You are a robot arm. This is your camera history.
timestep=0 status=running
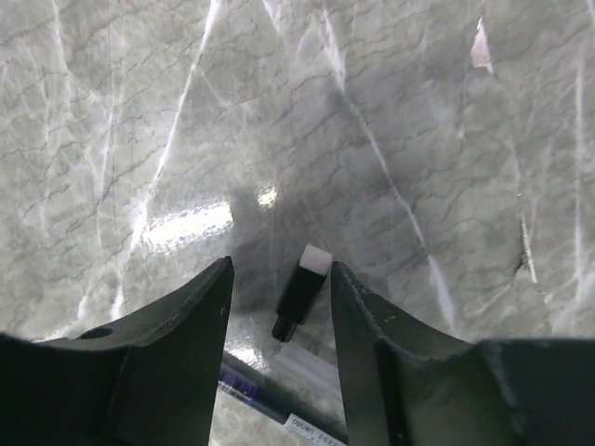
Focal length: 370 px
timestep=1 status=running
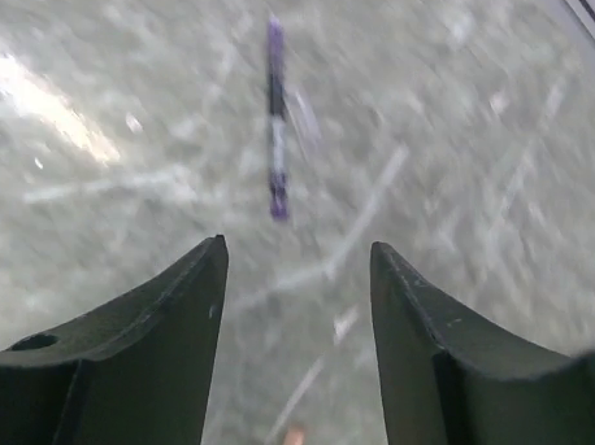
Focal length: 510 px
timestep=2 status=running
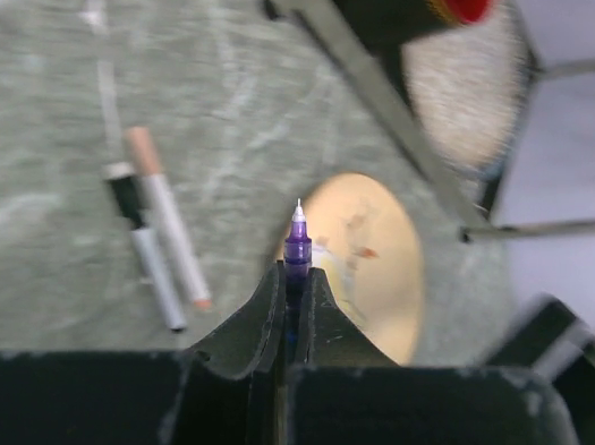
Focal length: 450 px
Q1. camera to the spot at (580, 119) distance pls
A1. ~64.0 cm

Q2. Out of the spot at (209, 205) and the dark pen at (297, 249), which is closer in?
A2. the dark pen at (297, 249)

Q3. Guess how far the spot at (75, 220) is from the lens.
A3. ~25.4 cm

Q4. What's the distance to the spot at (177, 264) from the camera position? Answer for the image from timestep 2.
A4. ~29.1 cm

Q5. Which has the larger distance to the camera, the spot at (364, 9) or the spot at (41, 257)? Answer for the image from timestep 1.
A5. the spot at (364, 9)

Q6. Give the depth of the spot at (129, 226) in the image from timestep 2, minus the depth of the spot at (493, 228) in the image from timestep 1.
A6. -9.6 cm

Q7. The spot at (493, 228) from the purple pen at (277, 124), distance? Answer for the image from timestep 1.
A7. ~18.2 cm

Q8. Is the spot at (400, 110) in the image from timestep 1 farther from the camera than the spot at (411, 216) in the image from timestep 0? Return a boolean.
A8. true

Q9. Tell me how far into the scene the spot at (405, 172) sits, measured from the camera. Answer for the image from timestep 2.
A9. ~49.4 cm

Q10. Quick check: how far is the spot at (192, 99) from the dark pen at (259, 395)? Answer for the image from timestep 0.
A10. ~13.0 cm

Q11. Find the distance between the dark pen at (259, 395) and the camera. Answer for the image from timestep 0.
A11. ~15.9 cm

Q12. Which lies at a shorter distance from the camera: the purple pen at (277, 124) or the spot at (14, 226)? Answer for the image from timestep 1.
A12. the spot at (14, 226)

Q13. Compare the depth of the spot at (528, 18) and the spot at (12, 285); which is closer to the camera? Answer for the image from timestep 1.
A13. the spot at (12, 285)

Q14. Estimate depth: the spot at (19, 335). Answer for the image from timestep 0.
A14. ~16.3 cm

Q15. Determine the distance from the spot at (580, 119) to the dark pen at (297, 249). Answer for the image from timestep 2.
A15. ~67.1 cm

